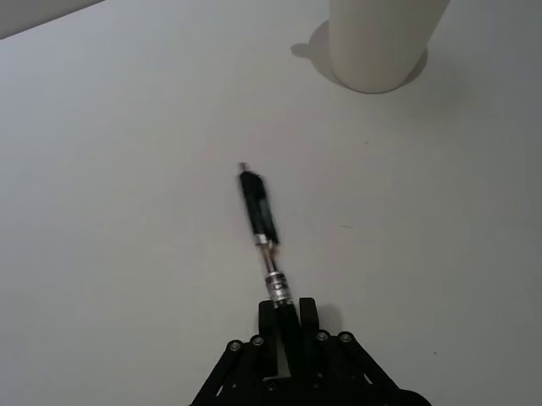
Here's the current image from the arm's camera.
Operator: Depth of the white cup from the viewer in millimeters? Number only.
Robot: 199
